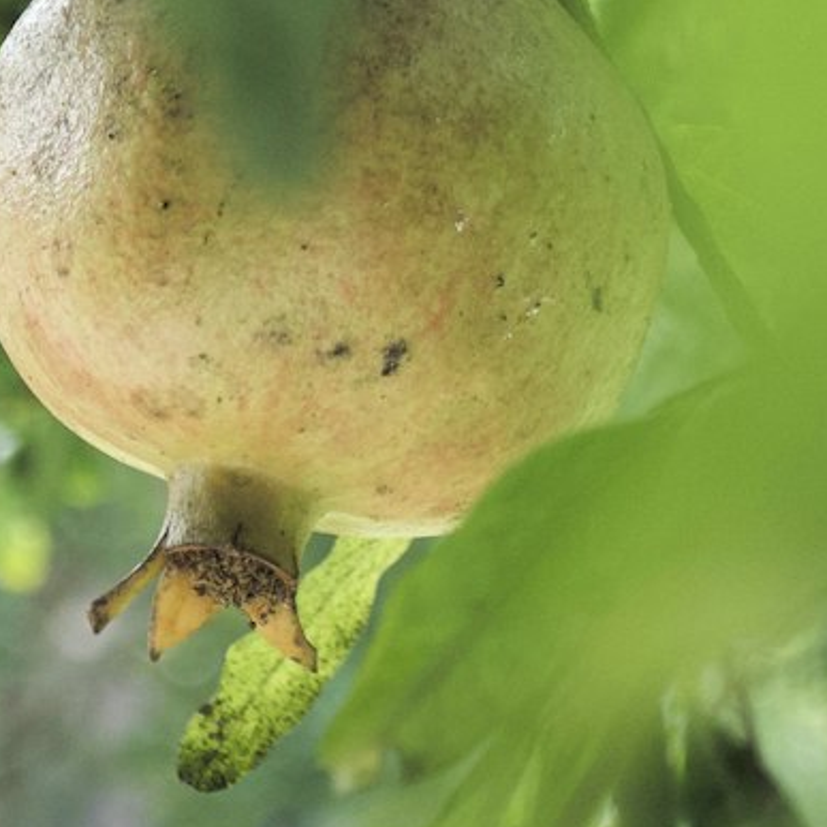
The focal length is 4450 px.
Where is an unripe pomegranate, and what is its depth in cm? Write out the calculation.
Position in the image: (319, 276)
Opposite edges: (13, 360), (652, 142)
Apparent size = √((652 - 13)² + (360 - 142)²) = 675 px
Actual size ≈ 8.3 cm
Distance from the camera = focal length · actual size / apparent size = 4450 · 8.3 / 675 = 54.7 cm
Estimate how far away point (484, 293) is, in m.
0.546
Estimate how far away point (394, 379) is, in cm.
54.6
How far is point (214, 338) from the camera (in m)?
0.541
